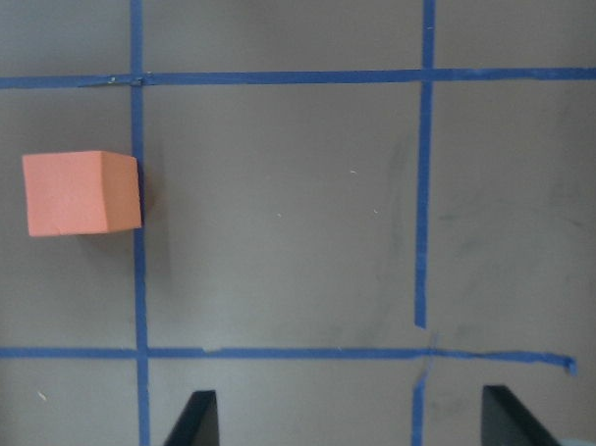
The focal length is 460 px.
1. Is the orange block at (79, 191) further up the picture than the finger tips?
Yes.
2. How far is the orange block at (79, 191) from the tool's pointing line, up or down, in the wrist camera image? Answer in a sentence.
In the wrist view, the vertical jog that puts the tool tip in line with the orange block at (79, 191) is 7.3 cm up.
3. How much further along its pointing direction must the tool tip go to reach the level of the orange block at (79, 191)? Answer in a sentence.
The orange block at (79, 191) lies ahead of the gripper tips, along the gripper axis, by 17.9 cm.
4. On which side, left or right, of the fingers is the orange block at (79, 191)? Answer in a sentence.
With the gripper as reference, the orange block at (79, 191) sits to the left.
